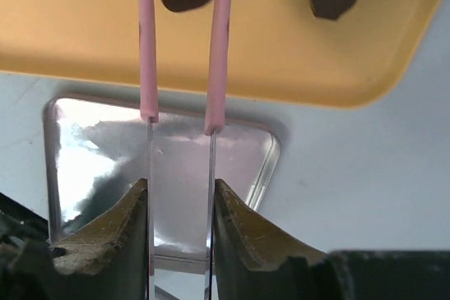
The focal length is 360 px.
The left/right displacement of the yellow tray seen at <35, 11> relative to the tool tip is 9.5 cm left.
Compared with the fingertips, the metal lid seen at <92, 158> sits off to the side by 7.4 cm left.
The forward offset of the metal lid seen at <92, 158> from the gripper's fingertips along the approach axis is 9.8 cm.
From the viewpoint of this photo, the yellow tray seen at <35, 11> is 23.1 cm away.
